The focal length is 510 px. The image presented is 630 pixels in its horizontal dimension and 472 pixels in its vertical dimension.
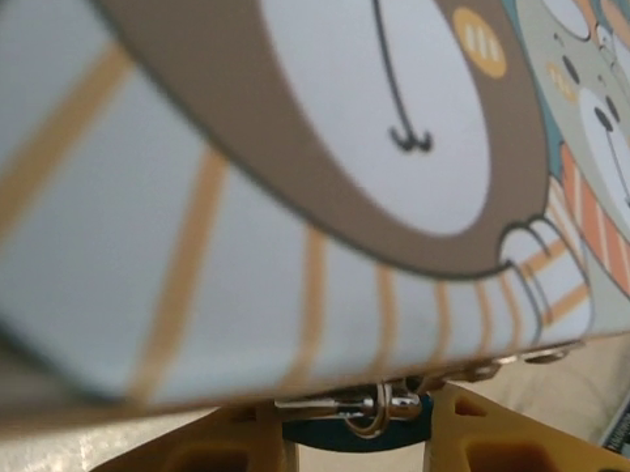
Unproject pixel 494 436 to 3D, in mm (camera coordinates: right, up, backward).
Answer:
(25, -28, -71)

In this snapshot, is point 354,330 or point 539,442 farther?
point 539,442

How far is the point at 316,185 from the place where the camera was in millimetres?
48

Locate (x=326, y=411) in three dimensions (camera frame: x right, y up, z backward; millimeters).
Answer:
(2, -25, -74)

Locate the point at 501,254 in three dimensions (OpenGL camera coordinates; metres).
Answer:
(0.024, -0.002, -0.064)

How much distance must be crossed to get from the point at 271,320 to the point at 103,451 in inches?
4.73

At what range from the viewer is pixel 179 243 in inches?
1.50

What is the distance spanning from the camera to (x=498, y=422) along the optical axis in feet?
0.245

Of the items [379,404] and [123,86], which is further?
[379,404]

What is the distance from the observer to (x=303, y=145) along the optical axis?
4.9 centimetres

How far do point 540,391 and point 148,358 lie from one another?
0.322 metres

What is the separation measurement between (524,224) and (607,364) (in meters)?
0.378

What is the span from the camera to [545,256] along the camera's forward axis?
0.072 meters

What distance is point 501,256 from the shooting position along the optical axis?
0.064m

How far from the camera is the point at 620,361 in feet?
1.307

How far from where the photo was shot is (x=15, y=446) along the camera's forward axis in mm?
124

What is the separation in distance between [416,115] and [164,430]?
0.406 ft

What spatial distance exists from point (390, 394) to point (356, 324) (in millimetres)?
33

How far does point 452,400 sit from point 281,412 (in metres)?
0.028

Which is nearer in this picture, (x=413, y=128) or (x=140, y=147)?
(x=140, y=147)

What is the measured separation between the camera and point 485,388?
261 mm
